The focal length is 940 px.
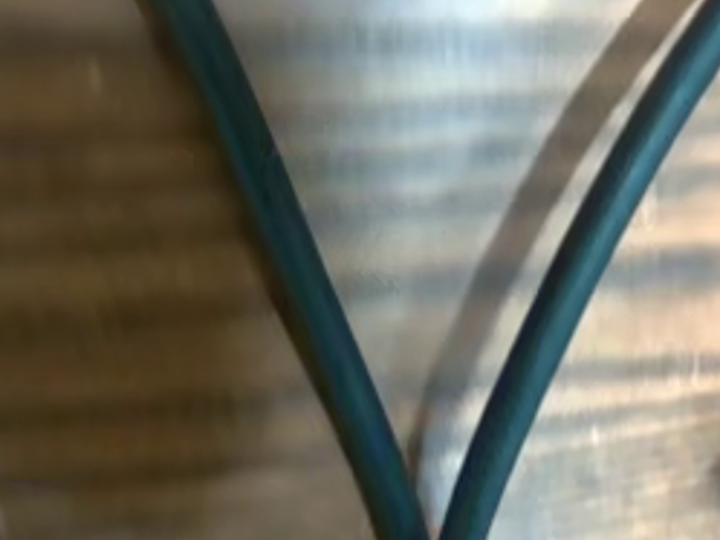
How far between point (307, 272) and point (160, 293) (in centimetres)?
1.2

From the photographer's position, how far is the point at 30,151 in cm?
7.6

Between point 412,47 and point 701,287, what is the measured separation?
0.124 feet

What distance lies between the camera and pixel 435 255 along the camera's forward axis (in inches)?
3.36

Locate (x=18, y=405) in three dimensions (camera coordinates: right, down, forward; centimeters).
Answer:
(-2.8, 1.1, 8.0)

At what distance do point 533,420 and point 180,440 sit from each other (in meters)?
0.03

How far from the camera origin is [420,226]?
0.277ft

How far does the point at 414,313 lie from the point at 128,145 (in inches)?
1.11

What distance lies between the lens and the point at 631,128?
86 mm

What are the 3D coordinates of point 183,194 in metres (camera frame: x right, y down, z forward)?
(-0.014, -0.006, 0.080)

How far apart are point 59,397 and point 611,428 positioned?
5.3 centimetres

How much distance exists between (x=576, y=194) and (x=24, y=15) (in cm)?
4.8

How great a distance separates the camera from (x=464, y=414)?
0.293ft

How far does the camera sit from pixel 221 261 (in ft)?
0.27

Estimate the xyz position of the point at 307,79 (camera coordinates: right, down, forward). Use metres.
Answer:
(-0.004, -0.016, 0.080)

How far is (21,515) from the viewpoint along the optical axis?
82mm

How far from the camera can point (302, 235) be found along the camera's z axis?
8.1 centimetres

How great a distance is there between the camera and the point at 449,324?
0.09m
